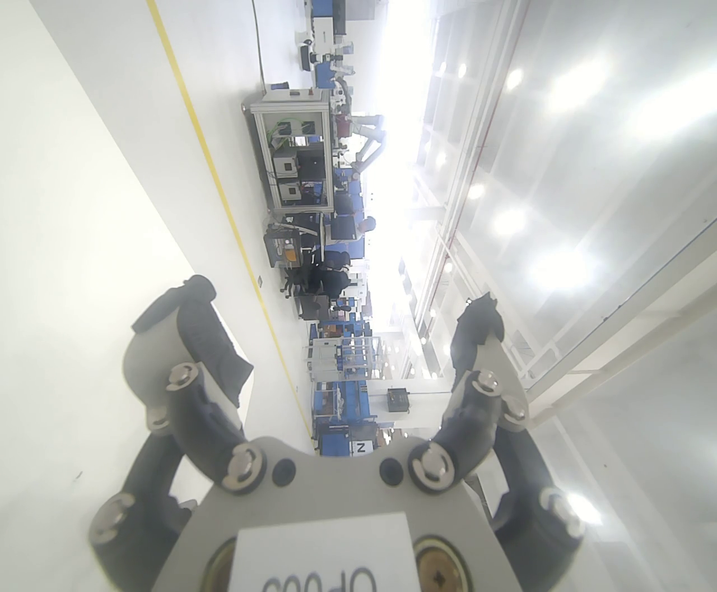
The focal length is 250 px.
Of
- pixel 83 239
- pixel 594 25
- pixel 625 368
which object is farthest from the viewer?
pixel 625 368

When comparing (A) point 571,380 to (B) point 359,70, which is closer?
(A) point 571,380

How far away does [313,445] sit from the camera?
591.9 centimetres

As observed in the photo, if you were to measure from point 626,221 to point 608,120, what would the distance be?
3.898ft

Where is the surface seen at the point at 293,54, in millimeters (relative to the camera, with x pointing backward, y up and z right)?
(-4690, 4491, -967)

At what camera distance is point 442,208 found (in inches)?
240.44

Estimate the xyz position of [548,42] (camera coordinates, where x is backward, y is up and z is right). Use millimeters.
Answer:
(-3488, 3515, 2847)

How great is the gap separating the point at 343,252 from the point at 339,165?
4.893 ft

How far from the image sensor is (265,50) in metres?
3.31

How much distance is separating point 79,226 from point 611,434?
19.736 ft

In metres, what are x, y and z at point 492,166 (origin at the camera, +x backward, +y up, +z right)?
(-4.774, 2.433, 2.814)

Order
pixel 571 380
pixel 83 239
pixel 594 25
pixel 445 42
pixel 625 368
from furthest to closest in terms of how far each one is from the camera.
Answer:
pixel 445 42 > pixel 571 380 > pixel 625 368 > pixel 594 25 > pixel 83 239

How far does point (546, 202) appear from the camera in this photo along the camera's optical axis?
3801 millimetres

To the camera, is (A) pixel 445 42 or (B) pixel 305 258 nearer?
(B) pixel 305 258

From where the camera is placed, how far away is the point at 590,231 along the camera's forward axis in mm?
3306

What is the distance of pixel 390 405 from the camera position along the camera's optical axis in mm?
6485

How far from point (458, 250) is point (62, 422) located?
21.832ft

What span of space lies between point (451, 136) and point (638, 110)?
3.15 meters

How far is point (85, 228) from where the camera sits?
0.33 metres

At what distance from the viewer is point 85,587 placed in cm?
31.4

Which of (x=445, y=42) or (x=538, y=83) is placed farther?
(x=445, y=42)

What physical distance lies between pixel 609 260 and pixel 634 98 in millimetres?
1750

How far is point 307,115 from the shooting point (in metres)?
2.75
